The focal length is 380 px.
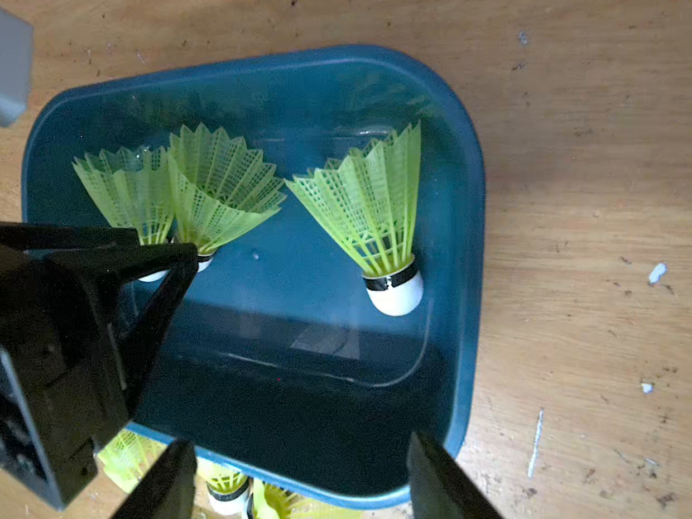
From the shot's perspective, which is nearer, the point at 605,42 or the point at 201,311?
the point at 605,42

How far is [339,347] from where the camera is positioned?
0.210 meters

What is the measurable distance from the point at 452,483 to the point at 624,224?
5.74 inches

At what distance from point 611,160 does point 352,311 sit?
0.128 m

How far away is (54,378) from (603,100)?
222 millimetres

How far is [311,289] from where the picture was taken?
212mm

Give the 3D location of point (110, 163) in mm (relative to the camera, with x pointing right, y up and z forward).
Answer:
(-136, 52, 197)

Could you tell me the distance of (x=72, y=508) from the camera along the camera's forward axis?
30.0 centimetres

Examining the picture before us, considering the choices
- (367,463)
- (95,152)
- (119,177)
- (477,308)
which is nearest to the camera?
(477,308)

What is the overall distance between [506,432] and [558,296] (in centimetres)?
6.5

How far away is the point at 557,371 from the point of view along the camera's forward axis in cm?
18.6

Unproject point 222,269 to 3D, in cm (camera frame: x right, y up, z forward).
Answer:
(-7.8, -0.6, 22.7)

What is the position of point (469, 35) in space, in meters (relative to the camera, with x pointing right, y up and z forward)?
(0.055, 0.096, 0.181)

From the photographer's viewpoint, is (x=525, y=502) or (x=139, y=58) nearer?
(x=525, y=502)

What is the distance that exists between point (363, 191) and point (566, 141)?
0.091 metres

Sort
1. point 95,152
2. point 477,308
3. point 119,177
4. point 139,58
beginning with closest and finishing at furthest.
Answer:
point 477,308, point 119,177, point 95,152, point 139,58

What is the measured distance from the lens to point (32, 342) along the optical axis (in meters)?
0.091

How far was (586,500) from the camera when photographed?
0.189 meters

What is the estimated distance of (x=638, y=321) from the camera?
0.176 m

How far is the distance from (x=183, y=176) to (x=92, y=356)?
0.089 metres

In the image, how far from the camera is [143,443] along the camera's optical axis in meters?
0.217

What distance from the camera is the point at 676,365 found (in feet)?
0.573

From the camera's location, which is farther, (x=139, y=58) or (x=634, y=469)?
(x=139, y=58)
